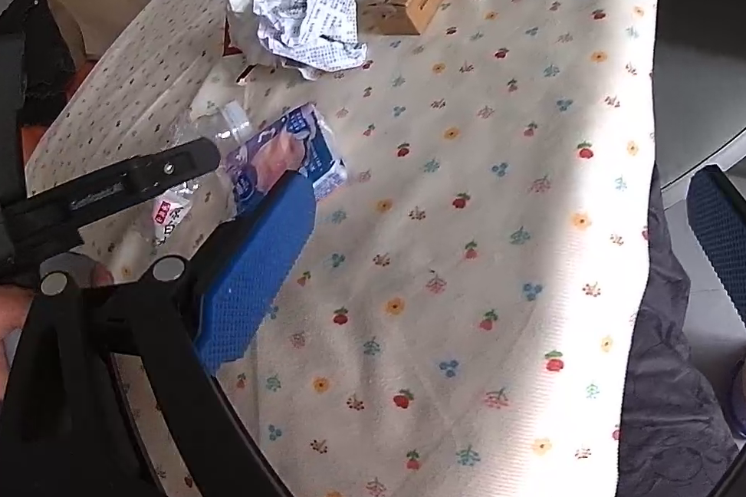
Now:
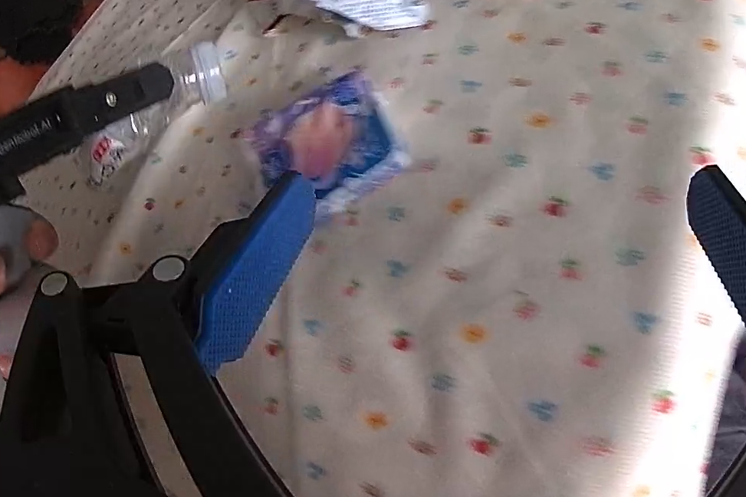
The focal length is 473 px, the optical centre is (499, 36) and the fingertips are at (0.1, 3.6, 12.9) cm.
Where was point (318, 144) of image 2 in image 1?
[276, 165]
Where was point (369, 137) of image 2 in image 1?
[314, 155]
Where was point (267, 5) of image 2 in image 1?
[239, 59]
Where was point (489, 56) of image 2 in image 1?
[415, 85]
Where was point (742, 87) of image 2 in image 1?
[632, 90]
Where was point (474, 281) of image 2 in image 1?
[396, 265]
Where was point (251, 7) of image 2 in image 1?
[225, 61]
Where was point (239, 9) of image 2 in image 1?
[215, 64]
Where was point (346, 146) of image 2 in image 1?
[298, 165]
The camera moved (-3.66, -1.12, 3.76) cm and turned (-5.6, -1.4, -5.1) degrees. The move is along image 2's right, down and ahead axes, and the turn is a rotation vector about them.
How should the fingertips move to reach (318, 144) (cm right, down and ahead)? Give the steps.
Match in image 1: (276, 165)
Lens distortion: too large to triangulate
Estimated depth ~ 18.3 cm
Right of the camera ~ -7.5 cm
Down from the camera ~ 4.5 cm
From the fingertips = (right, down, depth) - fingertips = (-7.5, 4.5, 18.3) - (0.1, 3.6, 12.9) = (-7.6, 0.9, 5.4) cm
Is that point where the fingertips would close? no
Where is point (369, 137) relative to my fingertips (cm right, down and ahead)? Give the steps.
Match in image 1: (314, 155)
Lens distortion: too large to triangulate
Estimated depth ~ 17.9 cm
Right of the camera ~ -5.1 cm
Down from the camera ~ 4.0 cm
From the fingertips = (right, down, depth) - fingertips = (-5.1, 4.0, 17.9) - (0.1, 3.6, 12.9) = (-5.2, 0.4, 5.0) cm
Is that point where the fingertips would close? no
